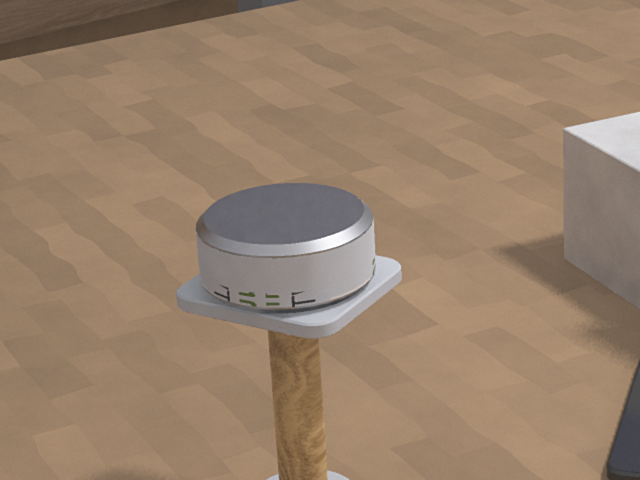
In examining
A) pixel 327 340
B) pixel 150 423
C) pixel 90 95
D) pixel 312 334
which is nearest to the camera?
pixel 312 334

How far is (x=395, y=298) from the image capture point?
46.73 inches

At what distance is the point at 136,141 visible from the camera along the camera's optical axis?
1.484m

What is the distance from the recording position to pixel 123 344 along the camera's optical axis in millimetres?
1148

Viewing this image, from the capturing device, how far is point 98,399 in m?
1.083

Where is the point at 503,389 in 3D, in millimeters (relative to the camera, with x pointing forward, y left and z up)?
(1066, -105, -85)

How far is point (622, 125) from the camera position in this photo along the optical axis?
1190 mm

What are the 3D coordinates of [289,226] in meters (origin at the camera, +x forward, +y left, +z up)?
(0.876, 0.014, 0.006)

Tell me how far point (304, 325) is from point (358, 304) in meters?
0.033

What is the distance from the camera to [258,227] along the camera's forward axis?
877 mm

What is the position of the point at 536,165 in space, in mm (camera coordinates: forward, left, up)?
(1386, -160, 55)

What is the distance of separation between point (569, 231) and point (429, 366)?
0.559ft

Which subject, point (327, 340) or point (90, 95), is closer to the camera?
point (327, 340)

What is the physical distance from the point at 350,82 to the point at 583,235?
0.438 metres

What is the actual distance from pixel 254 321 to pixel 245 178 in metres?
0.528

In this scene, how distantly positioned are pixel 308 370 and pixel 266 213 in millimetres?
83

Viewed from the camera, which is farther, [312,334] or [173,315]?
[173,315]

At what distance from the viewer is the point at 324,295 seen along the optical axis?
867mm

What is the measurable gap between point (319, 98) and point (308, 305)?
70.5cm

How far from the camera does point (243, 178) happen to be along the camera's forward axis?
1396 millimetres

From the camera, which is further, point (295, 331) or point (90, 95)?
point (90, 95)

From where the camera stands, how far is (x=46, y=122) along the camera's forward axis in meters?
1.539

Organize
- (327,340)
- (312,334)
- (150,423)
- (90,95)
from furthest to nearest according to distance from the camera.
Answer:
1. (90,95)
2. (327,340)
3. (150,423)
4. (312,334)
